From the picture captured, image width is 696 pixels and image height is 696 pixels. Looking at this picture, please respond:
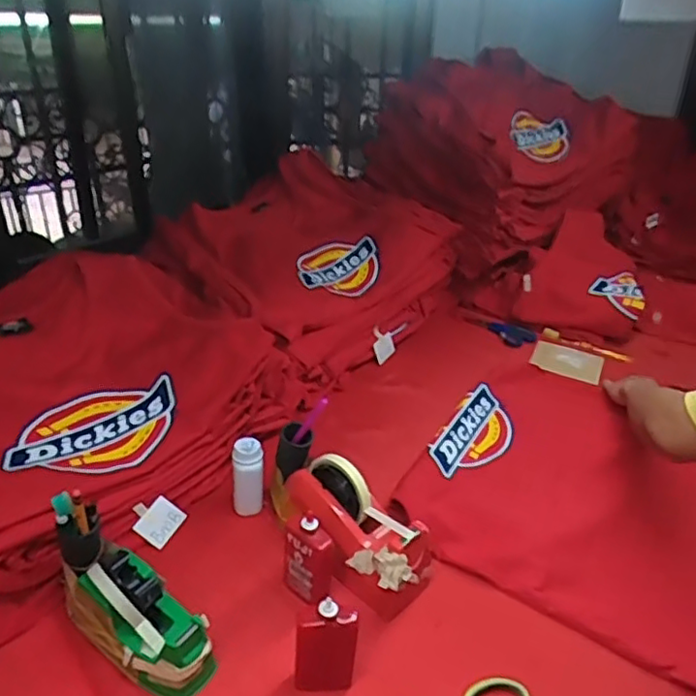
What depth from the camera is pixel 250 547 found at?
30.88 inches

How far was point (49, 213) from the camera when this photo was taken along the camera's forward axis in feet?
5.030

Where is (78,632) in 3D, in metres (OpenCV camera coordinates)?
(-0.278, 0.293, 0.646)

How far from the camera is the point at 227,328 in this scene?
84.5cm

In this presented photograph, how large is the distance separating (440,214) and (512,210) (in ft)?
0.445

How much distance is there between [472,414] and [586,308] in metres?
0.409

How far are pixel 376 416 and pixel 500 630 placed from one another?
1.301 feet

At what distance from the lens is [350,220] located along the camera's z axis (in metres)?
1.204

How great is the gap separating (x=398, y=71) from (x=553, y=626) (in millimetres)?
1655

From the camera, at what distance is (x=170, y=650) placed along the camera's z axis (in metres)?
0.579

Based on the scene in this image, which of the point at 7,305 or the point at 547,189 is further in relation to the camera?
the point at 547,189

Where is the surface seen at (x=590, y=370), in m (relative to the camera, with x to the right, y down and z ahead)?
(0.443, 0.042, 1.145)

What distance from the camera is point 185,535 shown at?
0.774 m

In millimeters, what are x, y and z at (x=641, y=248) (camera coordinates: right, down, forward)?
(661, -224, 1413)

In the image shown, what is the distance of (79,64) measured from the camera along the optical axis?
1.534 m

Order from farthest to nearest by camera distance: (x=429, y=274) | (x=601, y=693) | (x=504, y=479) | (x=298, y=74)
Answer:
(x=298, y=74)
(x=429, y=274)
(x=504, y=479)
(x=601, y=693)

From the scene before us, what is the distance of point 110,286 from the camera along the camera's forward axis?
916 millimetres

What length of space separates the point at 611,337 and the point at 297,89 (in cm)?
173.6

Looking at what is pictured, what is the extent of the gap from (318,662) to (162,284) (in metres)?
0.599

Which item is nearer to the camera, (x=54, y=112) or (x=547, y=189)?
(x=547, y=189)

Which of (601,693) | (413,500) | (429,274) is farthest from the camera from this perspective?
(429,274)

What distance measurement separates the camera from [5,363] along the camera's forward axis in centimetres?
80.2

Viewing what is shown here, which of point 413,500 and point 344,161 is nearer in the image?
point 413,500
